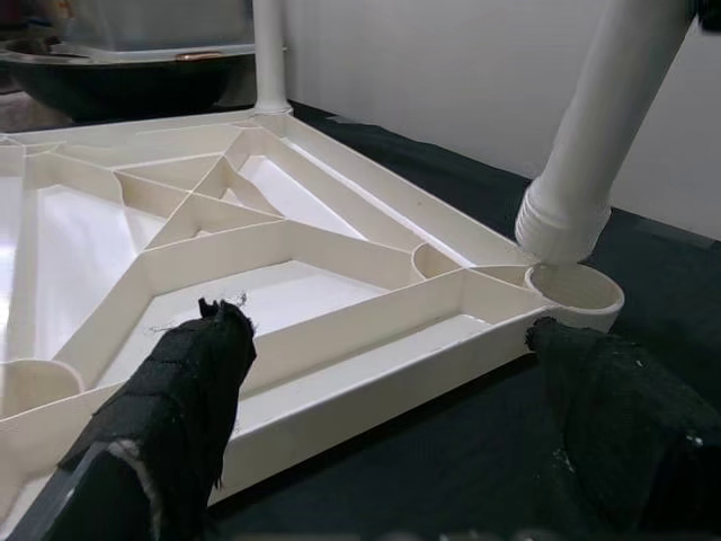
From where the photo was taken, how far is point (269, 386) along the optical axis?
21.4 cm

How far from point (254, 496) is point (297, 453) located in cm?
2.3

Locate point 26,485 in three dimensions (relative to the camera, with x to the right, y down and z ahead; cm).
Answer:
(-11.7, 7.6, 16.0)

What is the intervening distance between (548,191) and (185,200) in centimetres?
24.3

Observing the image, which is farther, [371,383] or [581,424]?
[371,383]

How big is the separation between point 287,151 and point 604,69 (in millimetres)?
338

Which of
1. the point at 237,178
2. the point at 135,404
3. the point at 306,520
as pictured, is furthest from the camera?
the point at 237,178

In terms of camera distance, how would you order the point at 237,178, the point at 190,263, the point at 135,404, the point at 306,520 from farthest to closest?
1. the point at 237,178
2. the point at 190,263
3. the point at 306,520
4. the point at 135,404

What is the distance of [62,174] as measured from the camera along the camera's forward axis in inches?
15.90

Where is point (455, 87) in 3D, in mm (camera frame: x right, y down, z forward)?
(127, -246, 620)

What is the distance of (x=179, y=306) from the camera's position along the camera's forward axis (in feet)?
0.886

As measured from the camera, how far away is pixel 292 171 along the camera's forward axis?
0.470 metres

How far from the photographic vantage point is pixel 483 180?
529mm

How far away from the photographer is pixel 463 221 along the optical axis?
324mm

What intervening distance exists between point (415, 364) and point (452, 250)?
153mm

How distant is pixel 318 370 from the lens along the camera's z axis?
225 mm

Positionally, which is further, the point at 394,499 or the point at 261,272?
the point at 261,272

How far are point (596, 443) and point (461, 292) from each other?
0.189m

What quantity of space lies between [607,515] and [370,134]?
2.088 ft

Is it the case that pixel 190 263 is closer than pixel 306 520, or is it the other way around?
pixel 306 520

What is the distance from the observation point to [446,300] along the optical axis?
0.260 meters

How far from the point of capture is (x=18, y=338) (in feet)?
0.724

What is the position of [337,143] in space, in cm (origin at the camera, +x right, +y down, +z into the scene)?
(-2.5, -13.0, 47.7)
